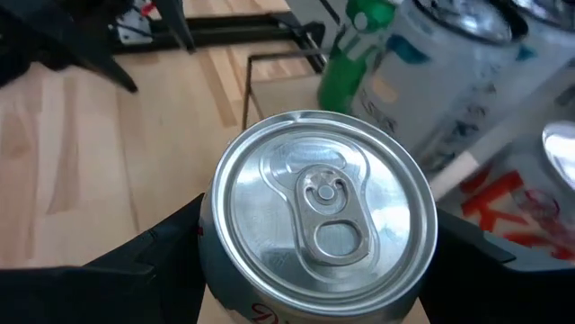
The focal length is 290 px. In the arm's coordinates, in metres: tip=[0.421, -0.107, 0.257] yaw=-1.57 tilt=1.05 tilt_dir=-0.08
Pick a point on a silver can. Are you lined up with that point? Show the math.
Silver can: pixel (452, 44)
Spot straight below the gripper: (313, 208)
Gap right in the picture ≈ 0.051 m
Gap up in the picture ≈ 0.054 m
Picture right, in the arm's axes = (cos(yaw), sin(yaw)) = (cos(-1.57), sin(-1.57)) = (0.001, -1.000)
Picture up, in the arm's axes = (-sin(yaw), cos(yaw)) = (1.000, 0.001)
Move = gap right × picture right + gap up × picture up = 0.051 × (0.001, -1.000) + 0.054 × (1.000, 0.001) = (0.054, -0.051) m
New position = tip + move = (0.421, -0.107) + (0.054, -0.051) = (0.475, -0.158) m
Distance to move = √(0.054² + (-0.051)²) = 0.074 m
Lined up (within 0.02 m)? 0.074 ≥ 0.02, so no
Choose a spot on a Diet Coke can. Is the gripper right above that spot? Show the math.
Diet Coke can: pixel (514, 198)
Spot straight below the gripper: (313, 208)
Gap right in the picture ≈ 0.104 m
Gap up in the picture ≈ 0.020 m
Picture right, in the arm's axes = (cos(yaw), sin(yaw)) = (cos(-1.57), sin(-1.57)) = (0.001, -1.000)
Picture up, in the arm's axes = (-sin(yaw), cos(yaw)) = (1.000, 0.001)
Move = gap right × picture right + gap up × picture up = 0.104 × (0.001, -1.000) + 0.020 × (1.000, 0.001) = (0.020, -0.104) m
New position = tip + move = (0.421, -0.107) + (0.020, -0.104) = (0.441, -0.211) m
Distance to move = √(0.020² + (-0.104)²) = 0.106 m
Lined up (within 0.02 m)? 0.106 ≥ 0.02, so no
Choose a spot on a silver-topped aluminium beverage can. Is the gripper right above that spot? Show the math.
Silver-topped aluminium beverage can: pixel (548, 48)
Spot straight below the gripper: (313, 208)
Gap right in the picture ≈ 0.116 m
Gap up in the picture ≈ 0.079 m
Picture right, in the arm's axes = (cos(yaw), sin(yaw)) = (cos(-1.57), sin(-1.57)) = (0.001, -1.000)
Picture up, in the arm's axes = (-sin(yaw), cos(yaw)) = (1.000, 0.001)
Move = gap right × picture right + gap up × picture up = 0.116 × (0.001, -1.000) + 0.079 × (1.000, 0.001) = (0.079, -0.116) m
New position = tip + move = (0.421, -0.107) + (0.079, -0.116) = (0.500, -0.223) m
Distance to move = √(0.079² + (-0.116)²) = 0.140 m
Lined up (within 0.02 m)? 0.140 ≥ 0.02, so no
